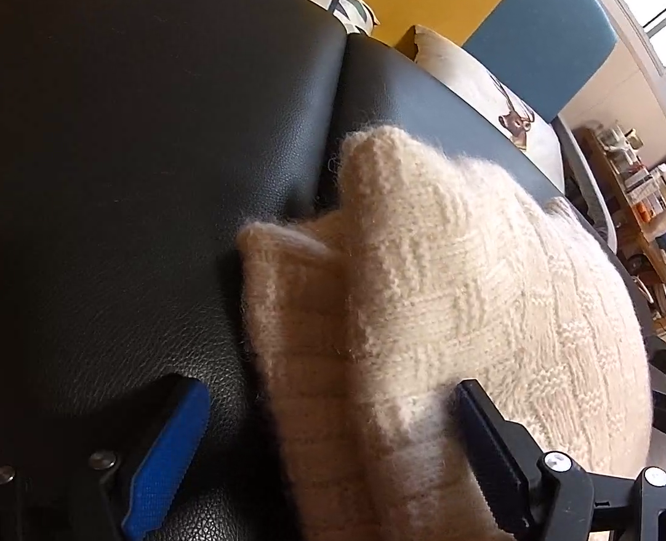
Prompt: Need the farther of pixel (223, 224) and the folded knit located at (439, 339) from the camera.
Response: pixel (223, 224)

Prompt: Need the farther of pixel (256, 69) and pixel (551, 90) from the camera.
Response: pixel (551, 90)

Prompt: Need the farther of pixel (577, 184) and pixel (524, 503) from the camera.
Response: pixel (577, 184)

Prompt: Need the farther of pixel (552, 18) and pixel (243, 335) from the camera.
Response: pixel (552, 18)

